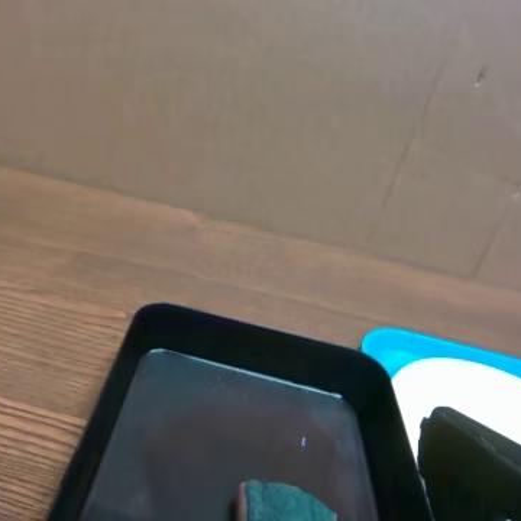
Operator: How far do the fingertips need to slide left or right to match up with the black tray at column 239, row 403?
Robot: Right by 0.033 m
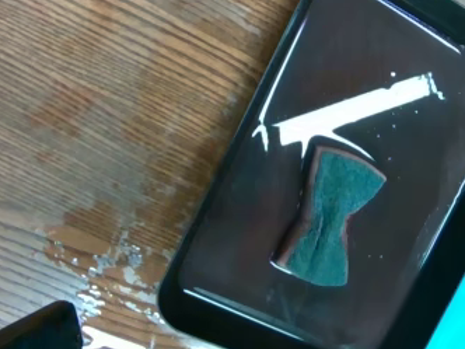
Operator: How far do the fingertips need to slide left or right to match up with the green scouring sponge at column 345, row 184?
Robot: Right by 0.030 m
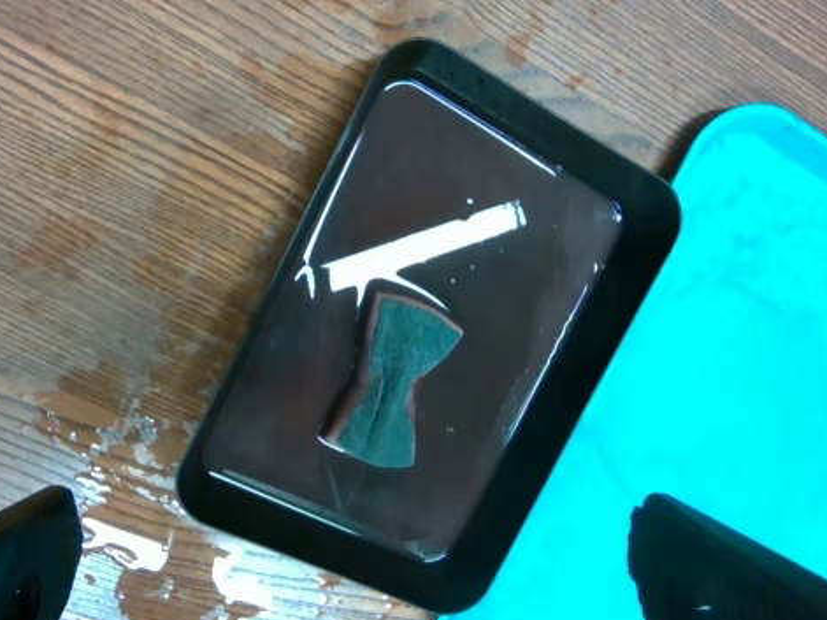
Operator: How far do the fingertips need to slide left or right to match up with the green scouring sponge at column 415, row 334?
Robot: Right by 0.031 m
